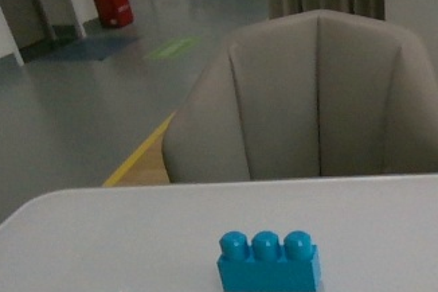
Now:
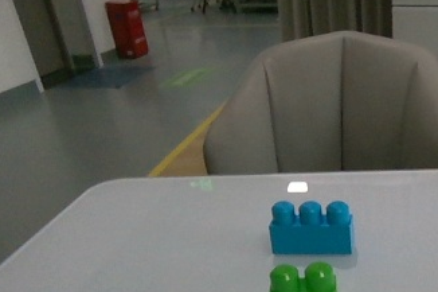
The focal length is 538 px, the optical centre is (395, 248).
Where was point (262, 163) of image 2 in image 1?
[230, 162]
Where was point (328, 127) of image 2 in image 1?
[303, 120]
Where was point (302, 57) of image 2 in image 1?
[272, 42]
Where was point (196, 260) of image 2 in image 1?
out of view
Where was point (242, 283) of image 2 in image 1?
out of view
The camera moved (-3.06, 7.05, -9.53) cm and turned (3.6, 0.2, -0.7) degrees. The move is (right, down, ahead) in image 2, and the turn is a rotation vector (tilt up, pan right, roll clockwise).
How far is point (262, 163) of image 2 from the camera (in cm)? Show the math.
In image 1: (230, 162)
Lens distortion: small
With the camera's turn undone = (230, 162) rotated by (-3.6, -0.2, 0.7) degrees = (230, 194)
Shift in x = 230 - 262 = -32 px
Pixels from centre = 230 - 395 = -165 px
Depth = (focal length × move right - pixels from centre × move ahead) / shift = (538 × (-3.06) - (-165) × (-9.53)) / (-32) = (-1646.28 - 1572.45) / (-32) = -3218.73 / (-32) = 100.6 cm
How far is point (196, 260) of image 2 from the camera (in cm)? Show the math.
In image 1: out of view, so can't triangulate
Depth ≈ 64.2 cm
